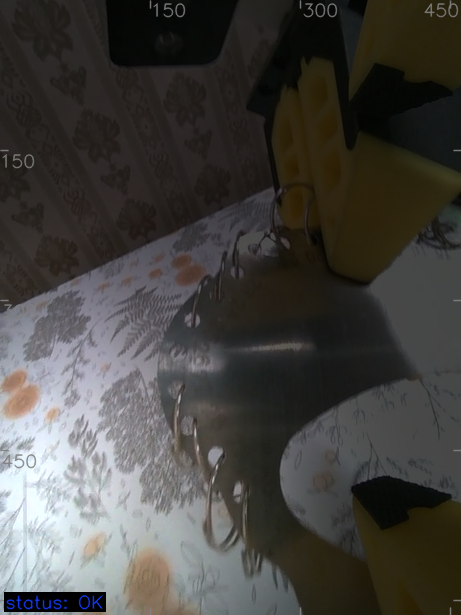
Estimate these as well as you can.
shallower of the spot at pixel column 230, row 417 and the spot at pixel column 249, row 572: the spot at pixel column 230, row 417
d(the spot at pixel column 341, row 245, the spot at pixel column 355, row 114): 34 mm
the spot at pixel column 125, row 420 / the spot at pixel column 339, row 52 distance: 321 mm
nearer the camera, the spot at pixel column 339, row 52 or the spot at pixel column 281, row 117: the spot at pixel column 339, row 52
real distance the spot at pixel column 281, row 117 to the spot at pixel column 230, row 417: 102 mm
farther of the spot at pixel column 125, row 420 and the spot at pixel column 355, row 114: the spot at pixel column 125, row 420
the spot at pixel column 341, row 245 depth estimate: 107 mm
